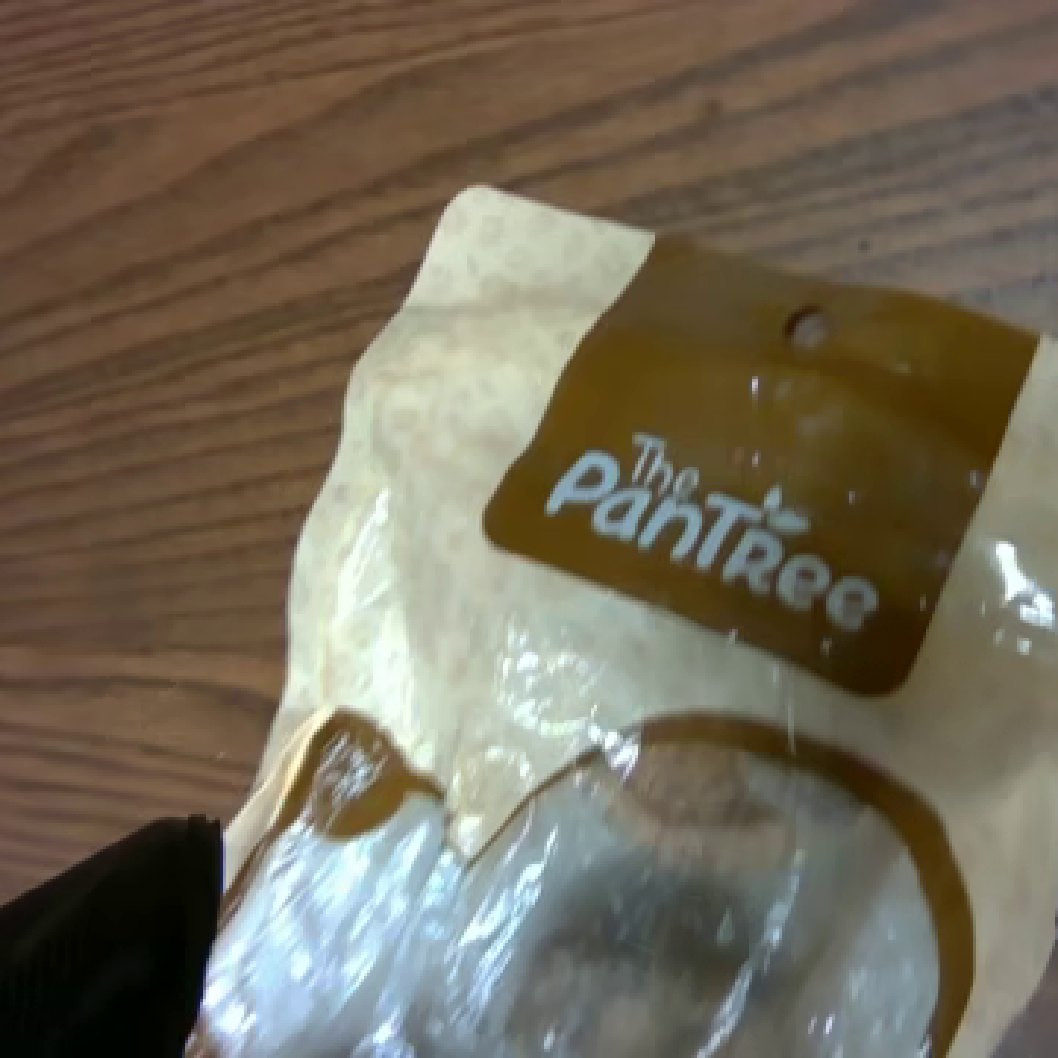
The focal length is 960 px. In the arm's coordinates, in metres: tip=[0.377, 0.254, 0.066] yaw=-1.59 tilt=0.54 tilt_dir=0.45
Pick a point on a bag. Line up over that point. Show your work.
Bag: pixel (715, 559)
Spot straight below the gripper: (730, 780)
Error right in the picture ~ -0.002 m
Error up in the picture ~ 0.032 m
Picture right, in the arm's axes = (cos(yaw), sin(yaw)) = (cos(-1.59), sin(-1.59)) = (-0.019, -1.000)
Picture up, in the arm's axes = (-sin(yaw), cos(yaw)) = (1.000, -0.019)
Move = error right * picture right + error up * picture up = -0.002 * (-0.019, -1.000) + 0.032 * (1.000, -0.019) = (0.032, 0.001) m
Goal = tip + move = (0.377, 0.254) + (0.032, 0.001) = (0.409, 0.255) m
Length of the move = sqrt(0.032**2 + 0.001**2) = 0.032 m
Lined up already (within 0.02 m)? 0.032 >= 0.02, so no
